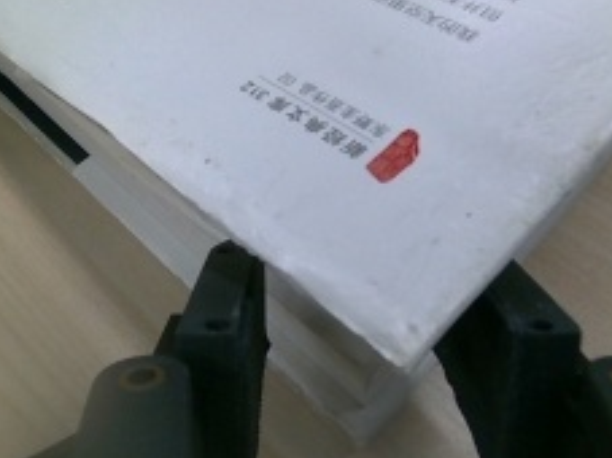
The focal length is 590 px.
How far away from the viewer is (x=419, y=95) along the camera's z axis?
0.091 meters

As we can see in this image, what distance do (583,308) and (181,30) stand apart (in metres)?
0.108

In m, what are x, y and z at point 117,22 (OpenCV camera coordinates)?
(-0.035, -0.038, 0.108)

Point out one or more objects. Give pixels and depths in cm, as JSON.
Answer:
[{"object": "book", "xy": [378, 74], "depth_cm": 9.5}]

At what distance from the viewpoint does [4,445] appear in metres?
0.122

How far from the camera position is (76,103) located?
9.7cm

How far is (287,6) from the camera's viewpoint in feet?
0.348

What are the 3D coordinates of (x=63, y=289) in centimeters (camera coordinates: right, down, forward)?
(-5.8, 1.5, 13.9)

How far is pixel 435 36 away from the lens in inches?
3.84

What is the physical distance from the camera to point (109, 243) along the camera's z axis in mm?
145

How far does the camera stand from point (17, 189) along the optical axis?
0.152 metres

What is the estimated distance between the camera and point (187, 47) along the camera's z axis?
0.334 ft

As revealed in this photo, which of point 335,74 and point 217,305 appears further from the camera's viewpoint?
point 335,74

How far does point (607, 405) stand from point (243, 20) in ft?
0.270

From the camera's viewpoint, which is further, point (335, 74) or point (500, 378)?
point (335, 74)

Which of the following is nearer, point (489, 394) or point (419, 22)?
point (489, 394)

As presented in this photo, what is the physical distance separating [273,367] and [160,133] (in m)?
0.055
